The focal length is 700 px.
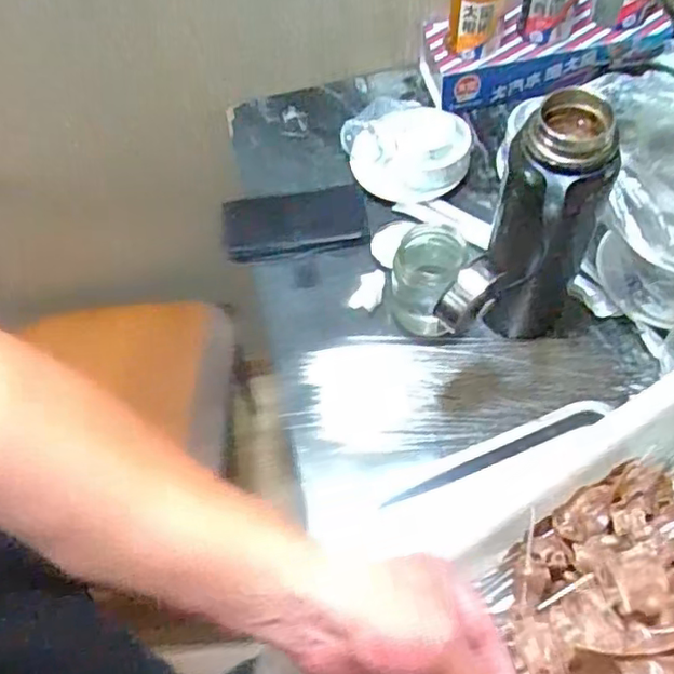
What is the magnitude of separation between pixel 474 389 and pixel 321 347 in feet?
0.560

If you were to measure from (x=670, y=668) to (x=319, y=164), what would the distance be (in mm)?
637

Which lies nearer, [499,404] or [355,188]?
[499,404]

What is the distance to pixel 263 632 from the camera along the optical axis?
0.368 metres

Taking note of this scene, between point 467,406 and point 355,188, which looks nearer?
point 467,406

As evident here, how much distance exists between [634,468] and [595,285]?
0.253 m

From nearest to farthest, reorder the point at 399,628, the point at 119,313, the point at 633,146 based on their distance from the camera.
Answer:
1. the point at 399,628
2. the point at 633,146
3. the point at 119,313

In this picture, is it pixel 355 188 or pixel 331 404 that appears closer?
pixel 331 404

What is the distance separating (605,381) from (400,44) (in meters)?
0.577

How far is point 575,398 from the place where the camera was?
0.675m

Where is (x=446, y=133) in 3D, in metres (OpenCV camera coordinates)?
(0.123, -0.228, 0.778)

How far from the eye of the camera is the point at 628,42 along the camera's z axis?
2.711 feet

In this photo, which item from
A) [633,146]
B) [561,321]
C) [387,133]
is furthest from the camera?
[387,133]

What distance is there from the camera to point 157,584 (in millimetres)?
350

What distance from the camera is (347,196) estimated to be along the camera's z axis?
0.819 metres

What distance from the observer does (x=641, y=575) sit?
443 mm

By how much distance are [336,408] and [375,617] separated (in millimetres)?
359

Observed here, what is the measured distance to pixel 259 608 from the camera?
0.360m

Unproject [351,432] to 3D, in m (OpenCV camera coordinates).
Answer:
(0.015, 0.096, 0.700)

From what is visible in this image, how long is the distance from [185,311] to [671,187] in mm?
737

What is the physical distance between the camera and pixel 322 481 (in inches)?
26.70

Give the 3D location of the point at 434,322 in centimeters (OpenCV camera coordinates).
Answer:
(10.1, -1.5, 71.8)

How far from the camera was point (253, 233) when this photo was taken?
81.6 cm
